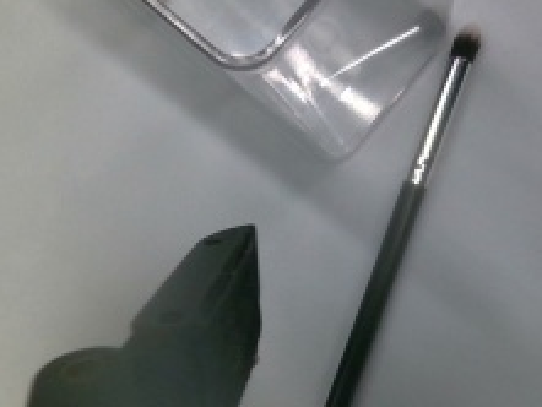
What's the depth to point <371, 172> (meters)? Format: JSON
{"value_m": 0.165}
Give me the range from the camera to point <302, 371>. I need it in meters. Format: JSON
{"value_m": 0.165}
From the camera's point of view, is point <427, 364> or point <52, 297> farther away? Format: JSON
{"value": "point <52, 297>"}
